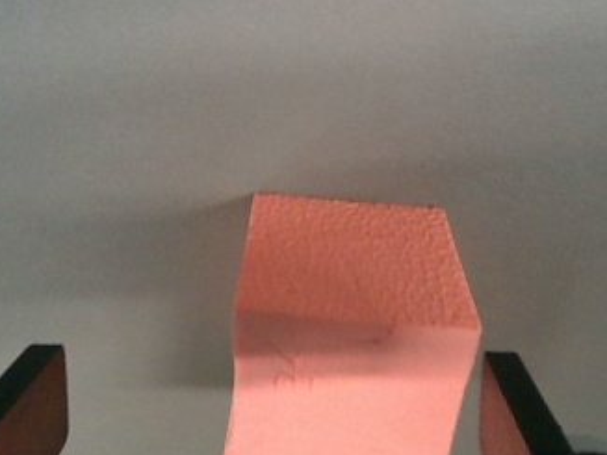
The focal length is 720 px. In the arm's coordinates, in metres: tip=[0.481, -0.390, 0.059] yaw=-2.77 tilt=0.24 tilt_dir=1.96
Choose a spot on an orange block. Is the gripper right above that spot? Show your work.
Orange block: at (349, 353)
Where the gripper would land: (275, 376)
Gap right in the image: about 0.017 m
Gap up in the image: about 0.006 m
Image right, in the arm's axes = (cos(yaw), sin(yaw)) = (cos(-2.77), sin(-2.77)) = (-0.932, -0.363)
Image up, in the arm's axes = (-sin(yaw), cos(yaw)) = (0.363, -0.932)
Move = gap right * image right + gap up * image up = 0.017 * (-0.932, -0.363) + 0.006 * (0.363, -0.932) = (-0.014, -0.012) m
New position = tip + move = (0.481, -0.390) + (-0.014, -0.012) = (0.467, -0.402) m
Distance to move = sqrt((-0.014)^2 + (-0.012)^2) = 0.018 m
Lined up (within 0.02 m)? 0.018 < 0.02, so yes
